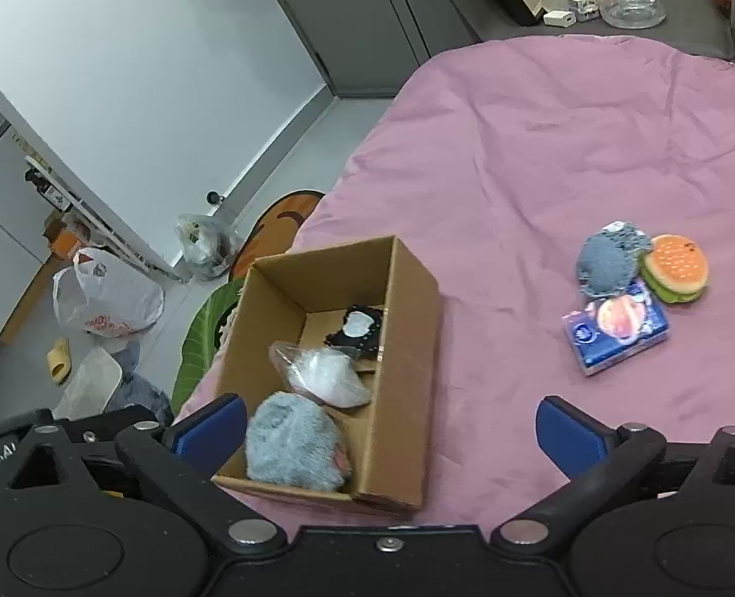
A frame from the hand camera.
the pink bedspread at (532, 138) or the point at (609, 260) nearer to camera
the point at (609, 260)
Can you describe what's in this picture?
A robot gripper with blue pads is in front of a pink-covered bed holding an open cardboard box with a fluffy item and other things inside, while a burger-shaped toy, a blue packet and a grey-blue item lie to the right.
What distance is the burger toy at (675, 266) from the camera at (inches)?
11.5 inches
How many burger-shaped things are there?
Just one
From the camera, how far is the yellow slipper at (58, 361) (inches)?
57.9 inches
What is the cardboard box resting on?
A pink bed cover
